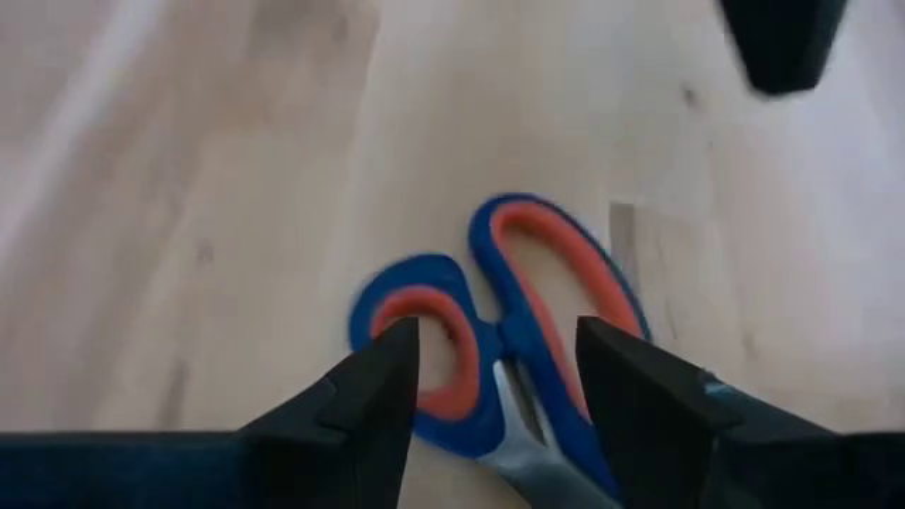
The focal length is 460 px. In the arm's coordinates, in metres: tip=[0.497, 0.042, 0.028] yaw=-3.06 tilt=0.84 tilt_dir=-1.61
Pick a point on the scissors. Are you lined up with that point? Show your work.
Scissors: at (522, 334)
Where the gripper would land if it went straight down: (482, 355)
Gap right in the image: about 0.012 m
Gap up in the image: about 0.006 m
Image right, in the arm's axes = (cos(yaw), sin(yaw)) = (cos(-3.06), sin(-3.06)) = (-0.997, -0.082)
Image up, in the arm's axes = (-sin(yaw), cos(yaw)) = (0.082, -0.997)
Move = gap right * image right + gap up * image up = 0.012 * (-0.997, -0.082) + 0.006 * (0.082, -0.997) = (-0.011, -0.007) m
New position = tip + move = (0.497, 0.042) + (-0.011, -0.007) = (0.486, 0.035) m
Length of the move = sqrt((-0.011)^2 + (-0.007)^2) = 0.013 m
Lined up (within 0.02 m)? 0.013 < 0.02, so yes
